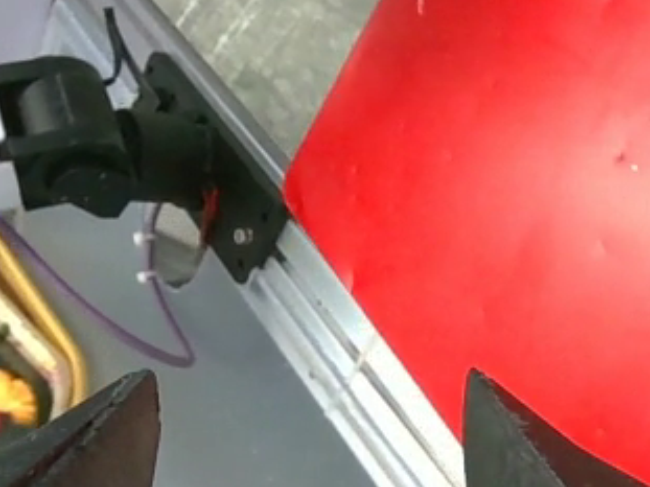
Measured from the camera, the closer of the surface at 176,410 and the surface at 61,136 is the surface at 61,136.
The surface at 412,251 and the surface at 617,270 are 10 cm apart.
The range from the camera to the surface at 412,251 is 36 cm.
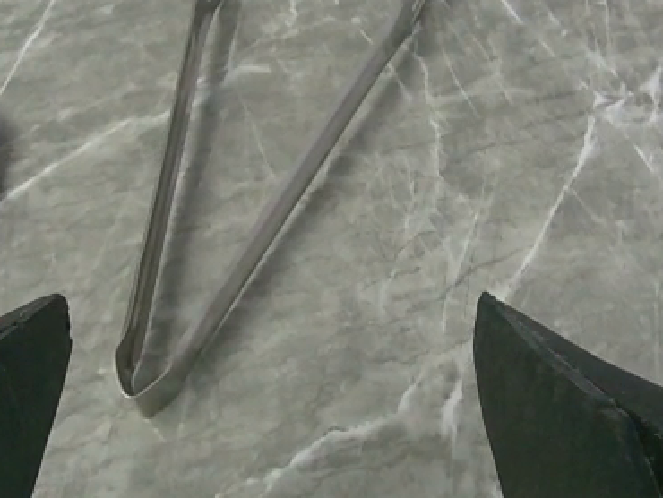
Measured from the camera, the closer of the surface at 8,13 and the surface at 380,285 is the surface at 380,285.
The surface at 362,443 and the surface at 85,68 are 24 cm apart.
The range from the camera to the surface at 362,443 is 25 cm.
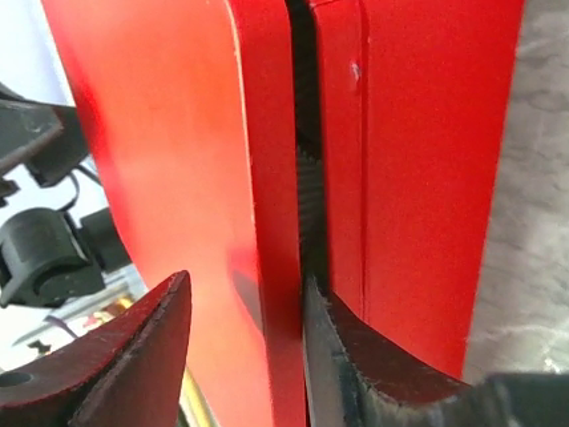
Measured from the camera, the closer of the surface at 306,16 and the surface at 504,265 is the surface at 306,16.
The surface at 306,16 and the surface at 194,228 are 8 cm apart.
The range from the camera to the surface at 200,226 is 16 cm.
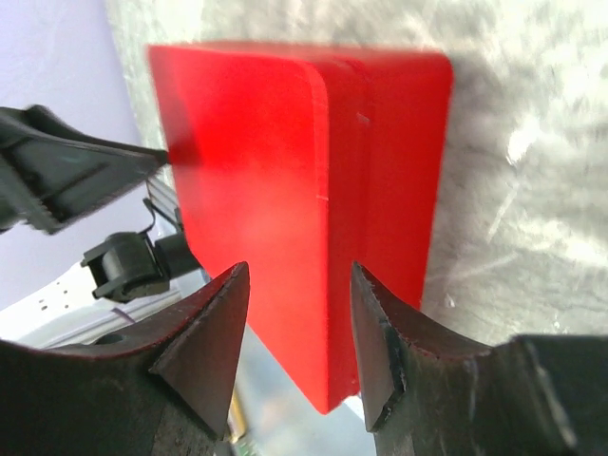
Measured from the camera, the closer of the surface at 513,370 and the surface at 378,117 is the surface at 513,370.
The surface at 304,74 and the surface at 378,117 are 3 cm apart.
The range from the camera to the surface at 218,123 is 22 cm.
